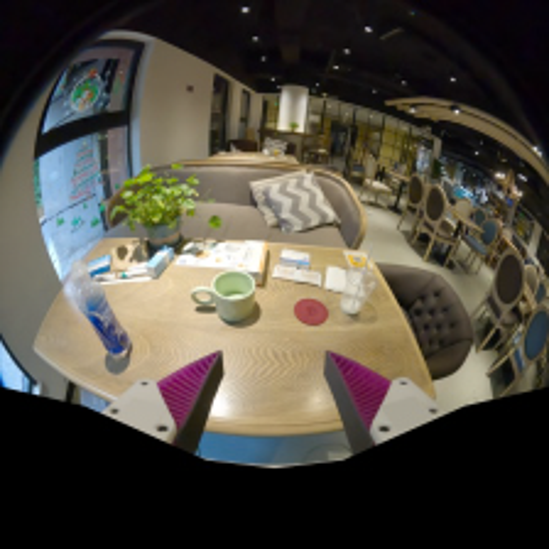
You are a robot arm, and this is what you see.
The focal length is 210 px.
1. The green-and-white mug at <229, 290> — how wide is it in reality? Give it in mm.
~108 millimetres.
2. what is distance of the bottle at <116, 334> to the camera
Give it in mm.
~339 millimetres.
